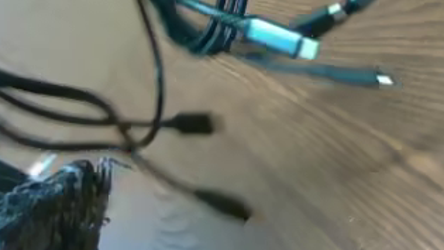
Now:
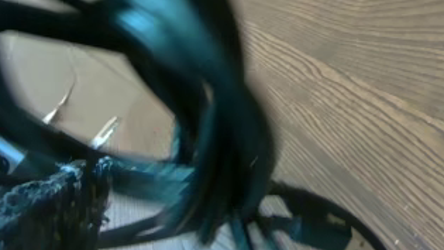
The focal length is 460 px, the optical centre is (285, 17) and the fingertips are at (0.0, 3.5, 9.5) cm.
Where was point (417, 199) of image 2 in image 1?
[362, 212]
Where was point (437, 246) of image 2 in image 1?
out of view
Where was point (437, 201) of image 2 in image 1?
[381, 212]
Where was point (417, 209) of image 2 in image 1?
[362, 221]
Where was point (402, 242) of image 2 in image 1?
out of view
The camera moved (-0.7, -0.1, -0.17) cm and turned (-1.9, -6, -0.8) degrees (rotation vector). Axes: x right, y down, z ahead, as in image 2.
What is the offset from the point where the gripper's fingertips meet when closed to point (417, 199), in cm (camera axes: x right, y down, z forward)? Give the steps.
Match in image 1: (362, 212)
Lens distortion: small
Corrected for the turn = (362, 212) rotated by (1.9, 6, 0.8) degrees = (409, 200)
Parallax in x = 409 - 417 = -8 px, too small to triangulate
Depth by eye ≈ 30.7 cm
Right of the camera = (x - centre x) · depth / focal length = (417 - 285) · 30.7 / 460 = 8.8 cm
Down from the camera = (y - centre y) · depth / focal length = (199 - 17) · 30.7 / 460 = 12.1 cm
Offset = (right, down, depth) - fingertips = (8.8, 12.1, 30.7) - (0.0, 3.5, 9.5) = (8.8, 8.6, 21.2) cm
If I closed now, would that point be between the fingertips? no
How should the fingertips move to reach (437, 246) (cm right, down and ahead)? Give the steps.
Match in image 1: out of view, so can't triangulate
Depth by eye ≈ 27.7 cm
Right of the camera ≈ 9.3 cm
Down from the camera ≈ 13.9 cm
Offset = (right, down, depth) - fingertips = (9.3, 13.9, 27.7) - (0.0, 3.5, 9.5) = (9.3, 10.4, 18.2) cm
If I closed now, would that point be between the fingertips? no
